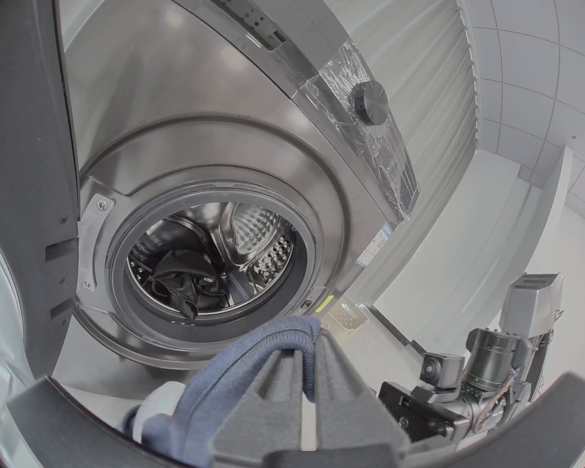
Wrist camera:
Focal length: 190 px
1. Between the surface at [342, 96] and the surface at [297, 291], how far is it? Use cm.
Just about 32.3 cm.
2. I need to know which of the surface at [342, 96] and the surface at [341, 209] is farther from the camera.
The surface at [341, 209], I'd say.
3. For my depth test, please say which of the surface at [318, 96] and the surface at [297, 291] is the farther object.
The surface at [297, 291], it's more distant.
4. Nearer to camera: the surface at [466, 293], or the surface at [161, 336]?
That would be the surface at [161, 336].
